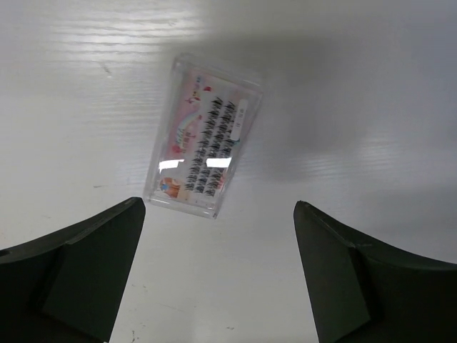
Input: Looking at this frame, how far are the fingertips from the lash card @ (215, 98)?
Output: 8.6 cm away.
